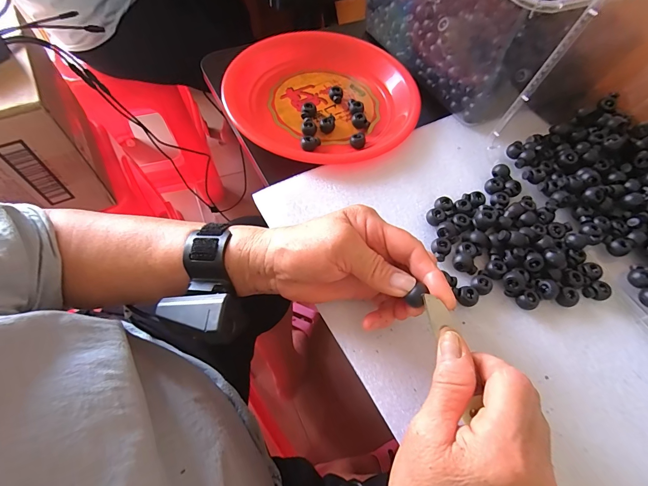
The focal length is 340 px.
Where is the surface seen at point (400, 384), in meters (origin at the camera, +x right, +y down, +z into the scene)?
(0.059, 0.109, 0.260)

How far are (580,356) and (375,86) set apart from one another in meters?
0.371

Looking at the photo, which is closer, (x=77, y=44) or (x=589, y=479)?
(x=589, y=479)

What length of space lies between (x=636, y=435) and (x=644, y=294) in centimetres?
11.7

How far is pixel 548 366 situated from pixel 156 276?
0.332 metres

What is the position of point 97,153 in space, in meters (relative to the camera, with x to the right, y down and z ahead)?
(-0.455, -0.179, 0.679)

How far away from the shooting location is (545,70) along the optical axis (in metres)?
0.317

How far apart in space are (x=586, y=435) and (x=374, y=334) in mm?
172

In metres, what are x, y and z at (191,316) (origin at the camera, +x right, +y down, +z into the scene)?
(-0.100, 0.056, 0.256)

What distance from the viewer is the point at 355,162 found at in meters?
0.362

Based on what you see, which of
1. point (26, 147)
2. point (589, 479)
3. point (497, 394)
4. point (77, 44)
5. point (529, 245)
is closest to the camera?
point (497, 394)

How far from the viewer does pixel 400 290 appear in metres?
0.238

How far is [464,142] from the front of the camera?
1.302 ft

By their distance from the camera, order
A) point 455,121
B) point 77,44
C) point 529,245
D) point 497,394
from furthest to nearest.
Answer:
1. point 77,44
2. point 455,121
3. point 529,245
4. point 497,394

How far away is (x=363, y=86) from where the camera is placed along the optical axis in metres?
0.449

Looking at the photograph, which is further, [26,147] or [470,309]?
[26,147]

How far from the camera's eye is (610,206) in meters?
0.340

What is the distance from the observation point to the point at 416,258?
0.241m

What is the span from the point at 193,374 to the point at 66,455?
0.470ft

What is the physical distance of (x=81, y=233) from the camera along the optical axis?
0.287 m

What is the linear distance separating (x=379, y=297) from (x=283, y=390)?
693 mm

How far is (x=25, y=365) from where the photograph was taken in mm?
187

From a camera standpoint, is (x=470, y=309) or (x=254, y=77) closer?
(x=470, y=309)
